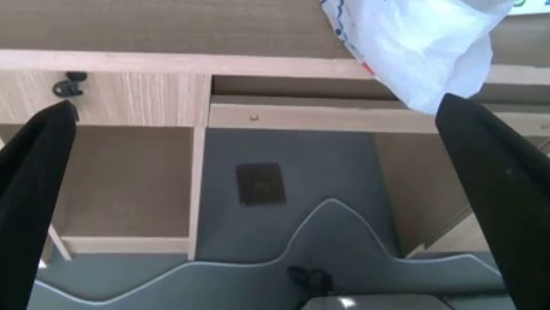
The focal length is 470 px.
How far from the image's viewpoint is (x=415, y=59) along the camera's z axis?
39.5cm

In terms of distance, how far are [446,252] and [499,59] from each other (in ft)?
2.541

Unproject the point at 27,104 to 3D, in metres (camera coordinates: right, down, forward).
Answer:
(-0.279, -0.057, 0.493)

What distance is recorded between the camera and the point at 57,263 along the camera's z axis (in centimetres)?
99.4

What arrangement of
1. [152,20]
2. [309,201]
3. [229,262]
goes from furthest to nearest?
1. [309,201]
2. [229,262]
3. [152,20]

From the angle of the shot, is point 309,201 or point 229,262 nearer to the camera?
point 229,262

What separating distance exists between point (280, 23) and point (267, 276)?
2.358 feet

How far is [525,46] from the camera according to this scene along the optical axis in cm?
54.2

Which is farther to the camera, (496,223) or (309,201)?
(309,201)

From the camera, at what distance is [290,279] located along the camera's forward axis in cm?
108.5

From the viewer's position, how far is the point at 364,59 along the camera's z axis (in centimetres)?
44.2

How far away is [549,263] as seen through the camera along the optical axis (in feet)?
0.313

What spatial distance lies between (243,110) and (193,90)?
0.070 meters

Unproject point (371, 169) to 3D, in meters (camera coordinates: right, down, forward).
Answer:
(0.249, 0.038, 1.271)

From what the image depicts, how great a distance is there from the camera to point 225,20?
0.478 m

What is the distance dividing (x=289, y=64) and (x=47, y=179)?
385mm

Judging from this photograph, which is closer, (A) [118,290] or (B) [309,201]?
(A) [118,290]

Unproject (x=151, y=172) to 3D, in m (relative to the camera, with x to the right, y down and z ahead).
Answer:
(-0.276, 0.040, 1.020)

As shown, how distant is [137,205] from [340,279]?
49.2 cm

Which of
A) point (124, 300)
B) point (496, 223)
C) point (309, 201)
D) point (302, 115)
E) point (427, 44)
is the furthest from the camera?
point (309, 201)

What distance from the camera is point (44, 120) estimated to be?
0.358 ft

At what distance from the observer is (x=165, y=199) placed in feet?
3.257

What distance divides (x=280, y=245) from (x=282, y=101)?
0.627 metres
